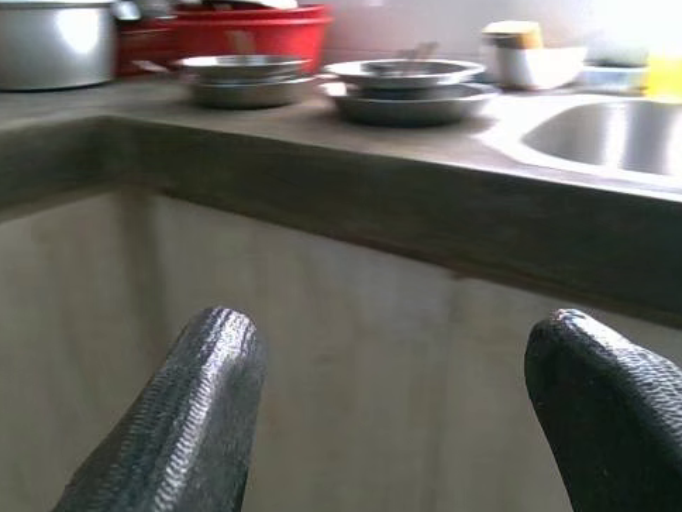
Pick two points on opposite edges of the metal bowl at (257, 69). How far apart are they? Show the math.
Actual size ≈ 13.6 cm
Edges: (183, 69), (300, 69)
Apparent size = 300 − 183 = 117 px
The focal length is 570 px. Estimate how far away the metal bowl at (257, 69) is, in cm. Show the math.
Distance from the camera = focal length × actual size ÷ apparent size = 570 × 13.6 ÷ 117 = 66.3 cm
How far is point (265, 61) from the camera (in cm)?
74.0
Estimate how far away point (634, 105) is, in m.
0.737
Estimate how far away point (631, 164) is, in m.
0.755
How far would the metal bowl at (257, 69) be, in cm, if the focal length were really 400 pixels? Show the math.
Distance from the camera = focal length × actual size ÷ apparent size = 400 × 13.6 ÷ 117 = 46.5 cm
